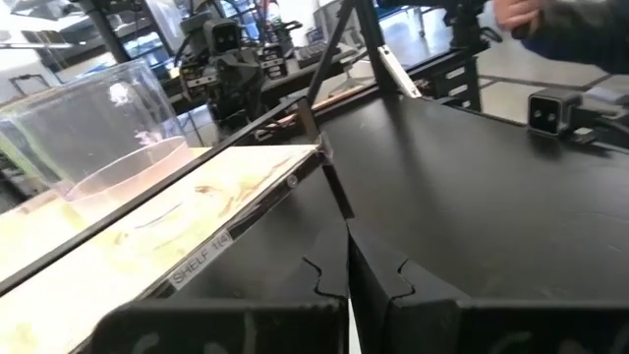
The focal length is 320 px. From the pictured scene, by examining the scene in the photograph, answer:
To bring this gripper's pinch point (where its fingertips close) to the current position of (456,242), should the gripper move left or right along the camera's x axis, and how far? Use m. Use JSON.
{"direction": "right", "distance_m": 0.115}

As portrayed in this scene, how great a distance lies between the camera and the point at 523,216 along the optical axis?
0.925 feet

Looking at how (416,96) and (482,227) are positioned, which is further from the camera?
(416,96)

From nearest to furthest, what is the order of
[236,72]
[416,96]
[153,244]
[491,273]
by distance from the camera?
1. [153,244]
2. [491,273]
3. [236,72]
4. [416,96]

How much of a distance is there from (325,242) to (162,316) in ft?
0.178

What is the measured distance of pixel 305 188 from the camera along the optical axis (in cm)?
47.9

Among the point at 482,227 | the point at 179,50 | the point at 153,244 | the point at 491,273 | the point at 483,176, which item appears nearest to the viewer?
the point at 153,244

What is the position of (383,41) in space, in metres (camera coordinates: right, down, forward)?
(0.154, -0.319, 0.731)

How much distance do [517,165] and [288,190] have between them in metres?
0.286

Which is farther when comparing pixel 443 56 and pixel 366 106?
pixel 443 56

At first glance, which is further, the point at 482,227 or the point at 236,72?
the point at 236,72

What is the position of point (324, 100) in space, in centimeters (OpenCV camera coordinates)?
(2.0, -20.5, 82.3)

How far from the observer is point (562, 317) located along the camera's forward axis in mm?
34

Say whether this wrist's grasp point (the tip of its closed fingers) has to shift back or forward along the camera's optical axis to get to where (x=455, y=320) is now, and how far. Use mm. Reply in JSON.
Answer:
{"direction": "back", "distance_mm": 71}

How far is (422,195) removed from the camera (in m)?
0.363

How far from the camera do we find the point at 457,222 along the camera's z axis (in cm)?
30.6

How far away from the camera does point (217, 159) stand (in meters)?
0.249

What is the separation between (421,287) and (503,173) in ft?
1.103

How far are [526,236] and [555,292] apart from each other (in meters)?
0.058

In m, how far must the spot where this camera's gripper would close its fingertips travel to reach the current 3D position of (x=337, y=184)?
0.119

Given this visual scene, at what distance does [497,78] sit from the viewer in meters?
2.913

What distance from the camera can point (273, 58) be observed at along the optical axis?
0.571m

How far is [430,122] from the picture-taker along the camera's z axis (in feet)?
1.715

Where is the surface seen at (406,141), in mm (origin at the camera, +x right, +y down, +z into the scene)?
(140, -61, 497)

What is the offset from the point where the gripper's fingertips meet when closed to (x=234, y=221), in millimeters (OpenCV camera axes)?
(-53, 2, 55)

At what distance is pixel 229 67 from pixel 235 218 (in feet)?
1.315

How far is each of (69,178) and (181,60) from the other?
458 mm
